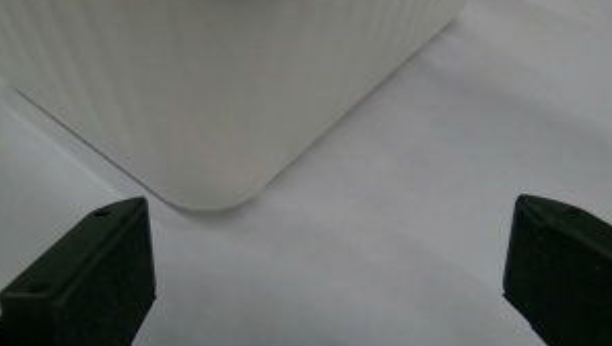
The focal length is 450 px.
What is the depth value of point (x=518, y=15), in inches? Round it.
11in
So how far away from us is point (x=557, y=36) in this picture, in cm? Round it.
27cm
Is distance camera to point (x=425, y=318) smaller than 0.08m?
no
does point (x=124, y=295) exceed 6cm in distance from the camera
yes
